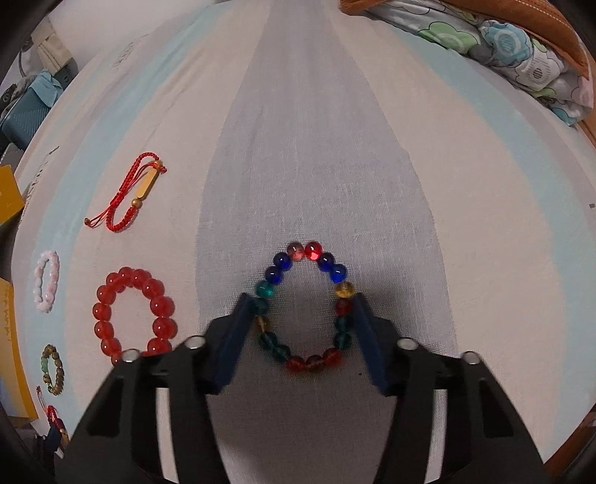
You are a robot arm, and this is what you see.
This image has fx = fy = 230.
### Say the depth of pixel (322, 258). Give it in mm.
~124 millimetres.

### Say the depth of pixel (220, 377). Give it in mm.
~64 millimetres.

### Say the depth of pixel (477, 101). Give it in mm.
~202 millimetres.

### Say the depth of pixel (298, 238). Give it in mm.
~131 millimetres.

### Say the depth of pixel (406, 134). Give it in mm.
~165 millimetres.

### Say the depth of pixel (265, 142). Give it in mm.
~163 millimetres.

